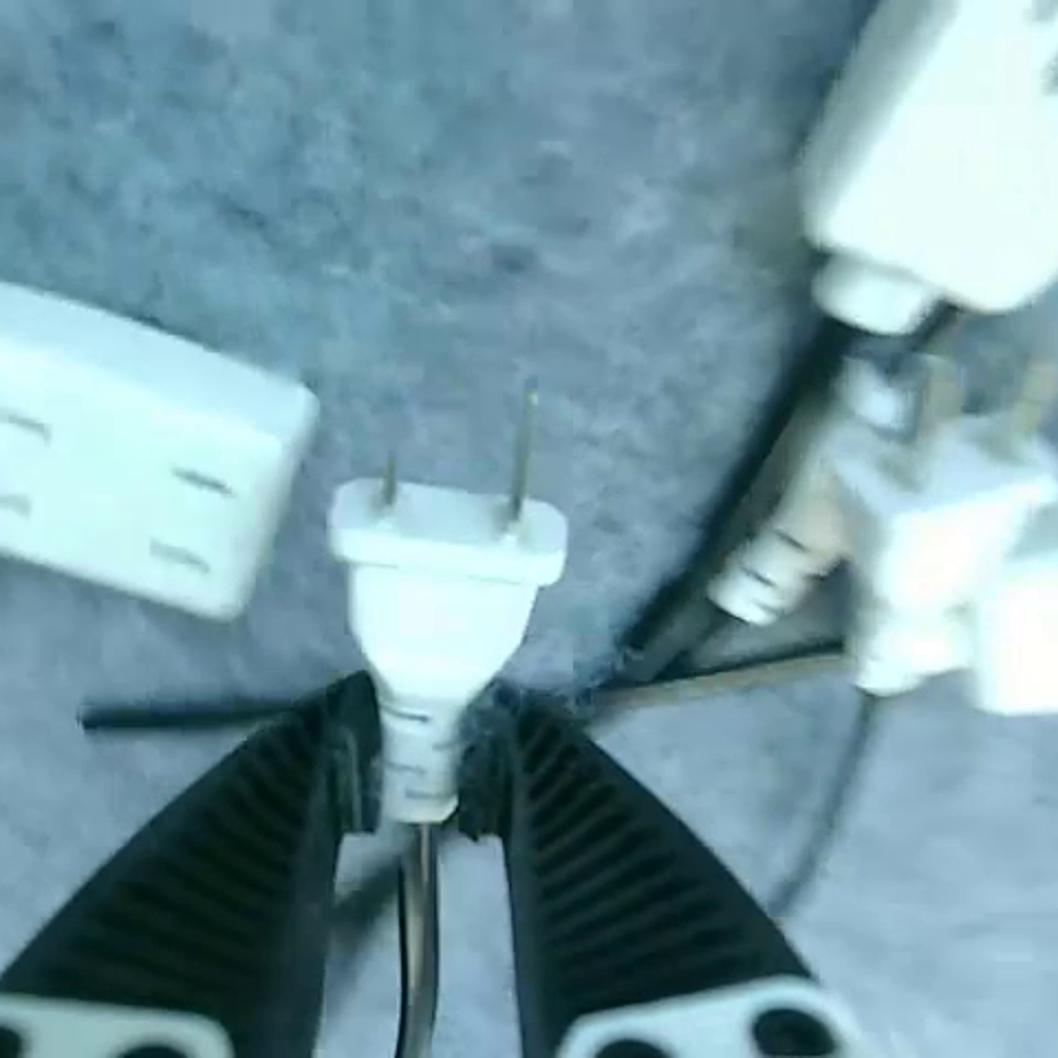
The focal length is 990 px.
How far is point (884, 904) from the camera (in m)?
0.19
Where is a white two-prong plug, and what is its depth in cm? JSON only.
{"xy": [435, 583], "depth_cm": 11.0}
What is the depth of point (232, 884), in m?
0.09
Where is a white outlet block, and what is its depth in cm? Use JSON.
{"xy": [71, 441], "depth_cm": 11.5}
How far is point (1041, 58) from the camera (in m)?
0.09
